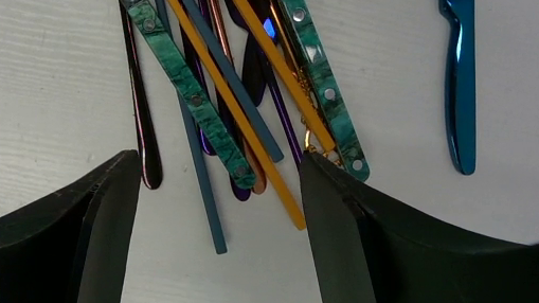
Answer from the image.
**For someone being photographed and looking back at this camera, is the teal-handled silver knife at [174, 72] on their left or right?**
right

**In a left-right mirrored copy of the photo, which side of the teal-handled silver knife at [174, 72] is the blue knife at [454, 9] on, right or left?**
left

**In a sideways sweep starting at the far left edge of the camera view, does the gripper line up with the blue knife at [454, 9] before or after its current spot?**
after

